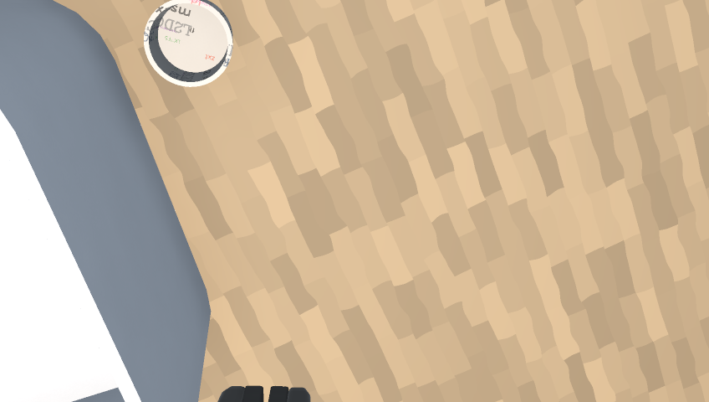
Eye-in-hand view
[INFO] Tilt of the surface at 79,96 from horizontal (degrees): 90°
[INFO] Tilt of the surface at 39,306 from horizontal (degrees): 0°
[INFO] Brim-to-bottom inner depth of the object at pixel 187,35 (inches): 0.9 inches
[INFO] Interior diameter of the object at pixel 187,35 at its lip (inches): 1.4 inches
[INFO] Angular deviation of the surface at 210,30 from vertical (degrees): 90°
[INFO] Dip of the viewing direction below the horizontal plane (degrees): 69°
